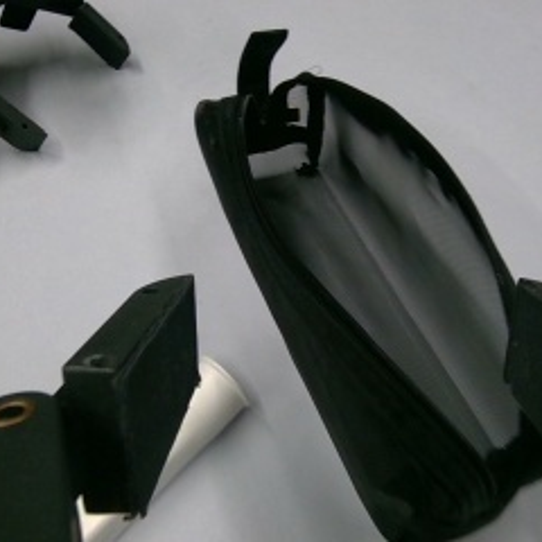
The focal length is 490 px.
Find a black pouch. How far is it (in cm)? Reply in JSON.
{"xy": [380, 269], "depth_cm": 24.2}
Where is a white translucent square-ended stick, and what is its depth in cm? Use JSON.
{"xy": [220, 400], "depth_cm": 18.2}
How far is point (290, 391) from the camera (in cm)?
20.6
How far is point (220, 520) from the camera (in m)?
0.177
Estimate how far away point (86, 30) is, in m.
0.336
